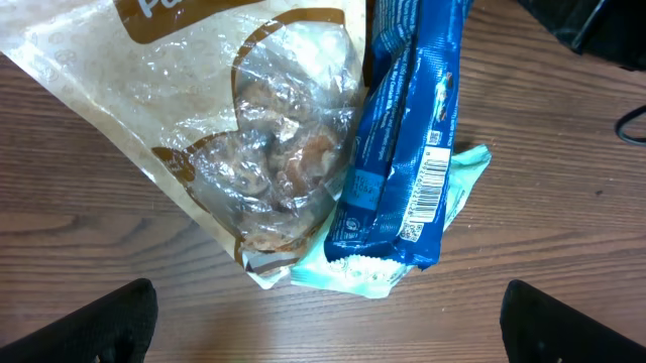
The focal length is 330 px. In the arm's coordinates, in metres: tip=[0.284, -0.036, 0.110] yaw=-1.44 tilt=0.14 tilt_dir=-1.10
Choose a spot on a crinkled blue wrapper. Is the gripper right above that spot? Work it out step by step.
Crinkled blue wrapper: pixel (391, 210)
Where the gripper would land: (300, 174)
Offset right in the image ≈ 0.041 m
Offset up in the image ≈ -0.005 m
Image right, in the arm's axes = (cos(yaw), sin(yaw)) = (cos(-1.44), sin(-1.44)) = (0.130, -0.991)
Image up, in the arm's axes = (-sin(yaw), cos(yaw)) = (0.991, 0.130)
Move = offset right · image right + offset up · image up = 0.041 · (0.130, -0.991) + (-0.005) · (0.991, 0.130) = (0.000, -0.041) m
Target = tip + move = (0.284, -0.036) + (0.000, -0.041) = (0.284, -0.077) m
Distance to move = √(0.000² + (-0.041)²) = 0.041 m
Lined up (within 0.02 m)? 0.041 ≥ 0.02, so no
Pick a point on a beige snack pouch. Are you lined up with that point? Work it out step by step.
Beige snack pouch: pixel (214, 82)
Where the gripper would land: (300, 174)
Offset right in the image ≈ -0.039 m
Offset up in the image ≈ 0.051 m
Image right, in the arm's axes = (cos(yaw), sin(yaw)) = (cos(-1.44), sin(-1.44)) = (0.130, -0.991)
Image up, in the arm's axes = (-sin(yaw), cos(yaw)) = (0.991, 0.130)
Move = offset right · image right + offset up · image up = -0.039 · (0.130, -0.991) + 0.051 · (0.991, 0.130) = (0.045, 0.045) m
Target = tip + move = (0.284, -0.036) + (0.045, 0.045) = (0.329, 0.009) m
Distance to move = √(0.045² + 0.045²) = 0.064 m
Lined up (within 0.02 m)? 0.064 ≥ 0.02, so no
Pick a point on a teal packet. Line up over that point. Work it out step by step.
Teal packet: pixel (359, 275)
Where the gripper would land: (300, 174)
Offset right in the image ≈ 0.036 m
Offset up in the image ≈ -0.070 m
Image right, in the arm's axes = (cos(yaw), sin(yaw)) = (cos(-1.44), sin(-1.44)) = (0.130, -0.991)
Image up, in the arm's axes = (-sin(yaw), cos(yaw)) = (0.991, 0.130)
Move = offset right · image right + offset up · image up = 0.036 · (0.130, -0.991) + (-0.070) · (0.991, 0.130) = (-0.065, -0.045) m
Target = tip + move = (0.284, -0.036) + (-0.065, -0.045) = (0.219, -0.081) m
Distance to move = √((-0.065)² + (-0.045)²) = 0.079 m
Lined up to begin with (within 0.02 m)? 0.079 ≥ 0.02, so no
